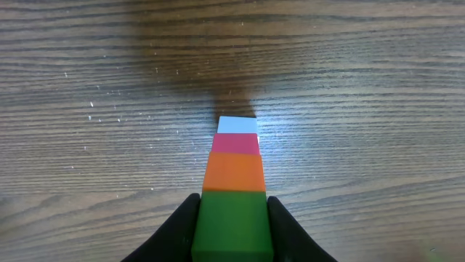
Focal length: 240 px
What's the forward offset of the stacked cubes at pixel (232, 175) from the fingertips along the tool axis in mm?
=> around 8 millimeters
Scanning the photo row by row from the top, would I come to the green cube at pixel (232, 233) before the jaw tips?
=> no
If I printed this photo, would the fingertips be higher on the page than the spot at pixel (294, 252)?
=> yes
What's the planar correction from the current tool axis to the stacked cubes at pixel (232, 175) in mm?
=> right 0 millimeters / up 11 millimeters
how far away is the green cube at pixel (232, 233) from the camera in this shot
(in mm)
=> around 76 millimeters
